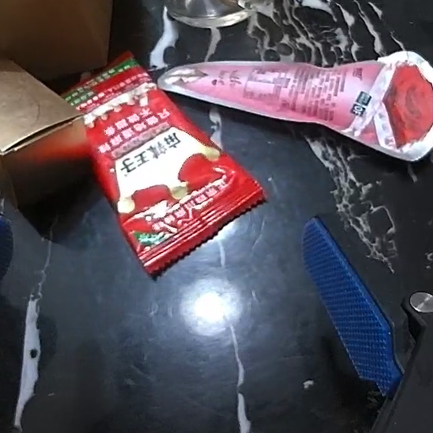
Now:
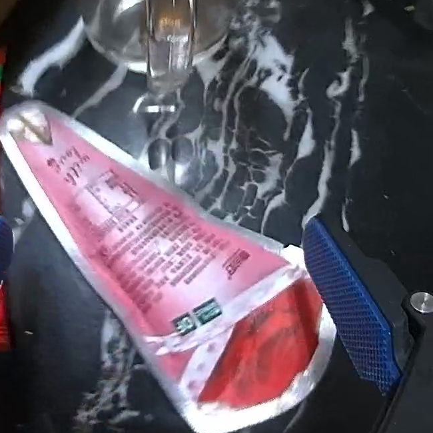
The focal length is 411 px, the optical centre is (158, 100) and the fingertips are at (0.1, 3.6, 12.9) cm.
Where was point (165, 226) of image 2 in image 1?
[308, 74]
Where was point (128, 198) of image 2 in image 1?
[277, 73]
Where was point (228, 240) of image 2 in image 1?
[346, 67]
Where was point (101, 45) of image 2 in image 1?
[196, 20]
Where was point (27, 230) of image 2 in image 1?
[223, 128]
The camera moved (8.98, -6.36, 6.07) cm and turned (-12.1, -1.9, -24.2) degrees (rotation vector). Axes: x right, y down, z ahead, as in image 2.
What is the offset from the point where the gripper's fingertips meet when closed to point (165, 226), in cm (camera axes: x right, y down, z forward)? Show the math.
In image 1: (308, 74)
Lens distortion: small
Corrected for the turn = (308, 74) rotated by (12.1, 1.9, 24.2) degrees = (342, 56)
Disparity in x = 342 - 165 = 177 px
Pixels from centre = 342 - 158 = 184 px
Depth = (focal length × move right - pixels from centre × move ahead) / disparity = (411 × 8.98 - 184 × 6.07) / 177 = (3690.78 - 1116.88) / 177 = 2573.9 / 177 = 14.5 cm
Right of the camera ≈ 0.2 cm
Down from the camera ≈ 4.6 cm
Offset = (right, down, depth) - fingertips = (0.2, 4.6, 14.5) - (0.1, 3.6, 12.9) = (0.1, 1.0, 1.6) cm
Would the fingertips close on that exact spot? maybe
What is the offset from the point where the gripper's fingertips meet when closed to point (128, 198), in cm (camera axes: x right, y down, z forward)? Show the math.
In image 1: (277, 73)
Lens distortion: small
Corrected for the turn = (277, 73) rotated by (12.1, 1.9, 24.2) degrees = (314, 42)
Disparity in x = 314 - 128 = 186 px
Pixels from centre = 314 - 158 = 156 px
Depth = (focal length × move right - pixels from centre × move ahead) / disparity = (411 × 8.98 - 156 × 6.07) / 186 = (3690.78 - 946.92) / 186 = 2743.86 / 186 = 14.8 cm
Right of the camera = (x - centre x) × depth / focal length = (128 - 158) × 14.8 / 411 = -1.1 cm
Down from the camera = (y - centre y) × depth / focal length = (198 - 100) × 14.8 / 411 = 3.5 cm
Offset = (right, down, depth) - fingertips = (-1.1, 3.5, 14.8) - (0.1, 3.6, 12.9) = (-1.2, -0.1, 1.9) cm
Would the fingertips close on that exact spot? no
